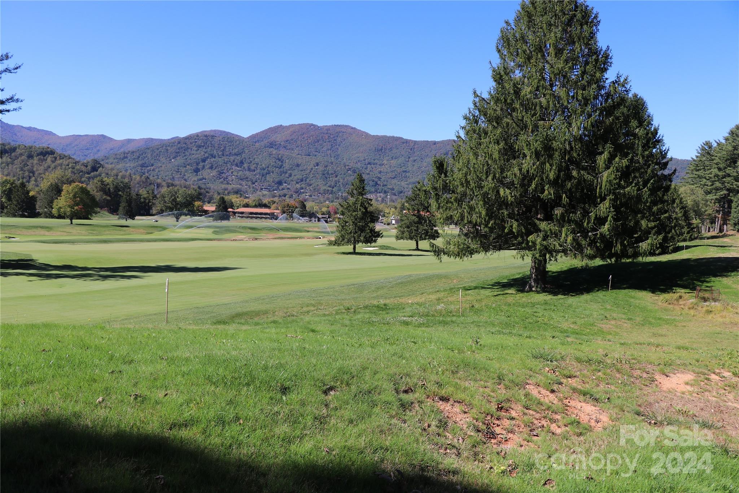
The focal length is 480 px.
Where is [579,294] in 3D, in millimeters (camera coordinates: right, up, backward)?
(11120, -2524, -25312)

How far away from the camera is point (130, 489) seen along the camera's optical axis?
15.1 feet

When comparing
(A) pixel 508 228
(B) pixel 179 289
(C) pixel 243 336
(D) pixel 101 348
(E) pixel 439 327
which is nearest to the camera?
(D) pixel 101 348

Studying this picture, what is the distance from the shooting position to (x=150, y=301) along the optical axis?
83.8ft

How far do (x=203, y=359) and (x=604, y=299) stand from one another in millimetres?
21142

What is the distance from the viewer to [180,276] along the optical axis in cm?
3841

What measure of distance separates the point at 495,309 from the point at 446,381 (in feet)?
45.8

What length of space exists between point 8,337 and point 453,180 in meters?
20.2

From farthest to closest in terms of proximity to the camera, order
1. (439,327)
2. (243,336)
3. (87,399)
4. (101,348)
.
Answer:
(439,327)
(243,336)
(101,348)
(87,399)

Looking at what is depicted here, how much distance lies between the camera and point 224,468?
5242 mm

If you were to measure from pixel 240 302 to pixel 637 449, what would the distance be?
21067 millimetres

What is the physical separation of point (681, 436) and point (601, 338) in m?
9.06

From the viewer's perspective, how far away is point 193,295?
94.7 ft

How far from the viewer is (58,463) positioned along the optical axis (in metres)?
4.80

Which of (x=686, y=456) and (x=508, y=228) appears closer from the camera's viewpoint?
(x=686, y=456)

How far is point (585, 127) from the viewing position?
76.4 ft

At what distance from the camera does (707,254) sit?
3725 cm

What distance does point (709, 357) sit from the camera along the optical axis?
496 inches

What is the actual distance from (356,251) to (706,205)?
55.8 m

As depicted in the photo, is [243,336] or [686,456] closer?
[686,456]

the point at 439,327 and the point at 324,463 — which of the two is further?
the point at 439,327

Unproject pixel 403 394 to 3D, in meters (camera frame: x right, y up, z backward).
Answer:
(0.57, -2.48, -7.99)

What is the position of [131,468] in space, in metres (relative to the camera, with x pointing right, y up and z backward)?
(-2.45, -2.28, -4.92)
